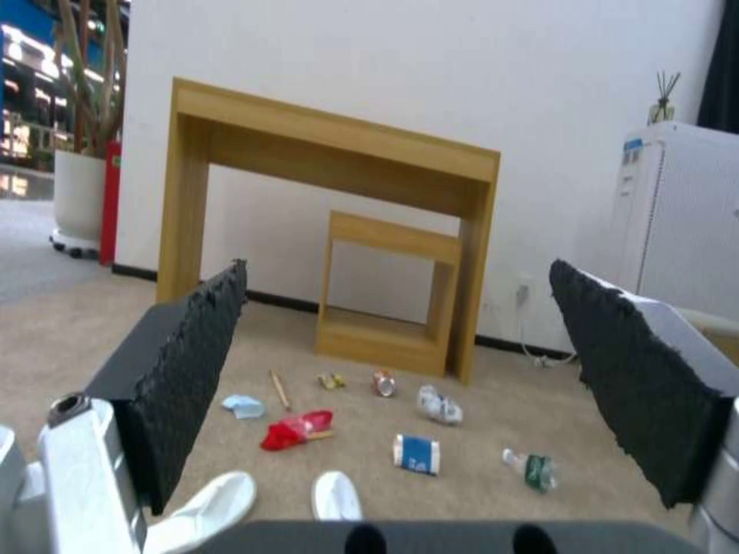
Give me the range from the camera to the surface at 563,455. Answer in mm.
About 1203 mm

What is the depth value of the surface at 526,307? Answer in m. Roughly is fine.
About 2.24 m

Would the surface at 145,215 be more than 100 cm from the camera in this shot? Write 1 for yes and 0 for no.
1

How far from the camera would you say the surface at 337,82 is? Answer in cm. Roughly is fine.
About 203 cm

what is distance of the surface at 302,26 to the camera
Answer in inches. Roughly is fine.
About 78 in

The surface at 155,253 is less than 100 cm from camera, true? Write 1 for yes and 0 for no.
0

